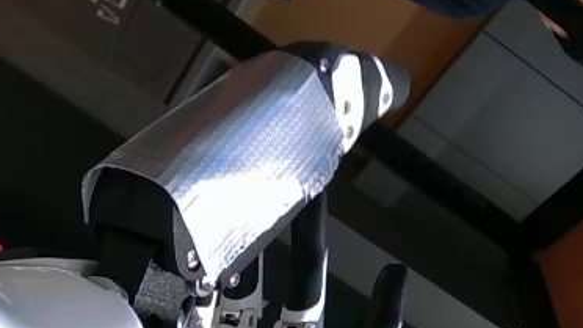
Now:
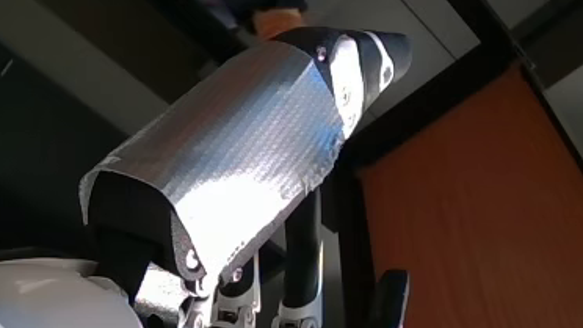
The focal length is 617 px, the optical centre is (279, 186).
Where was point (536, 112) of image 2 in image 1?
out of view
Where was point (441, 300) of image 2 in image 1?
out of view
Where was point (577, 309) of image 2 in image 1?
out of view
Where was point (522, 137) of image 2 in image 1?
out of view
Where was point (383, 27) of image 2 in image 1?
[540, 115]
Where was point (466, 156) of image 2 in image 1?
out of view
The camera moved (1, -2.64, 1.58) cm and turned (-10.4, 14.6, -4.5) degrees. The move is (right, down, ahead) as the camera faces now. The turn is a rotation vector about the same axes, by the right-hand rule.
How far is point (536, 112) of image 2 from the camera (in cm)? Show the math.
Same point in image 1: out of view, so can't triangulate
Depth by eye ≈ 71.5 cm
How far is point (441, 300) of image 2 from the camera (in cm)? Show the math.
Same point in image 1: out of view, so can't triangulate
Depth by eye ≈ 66.5 cm
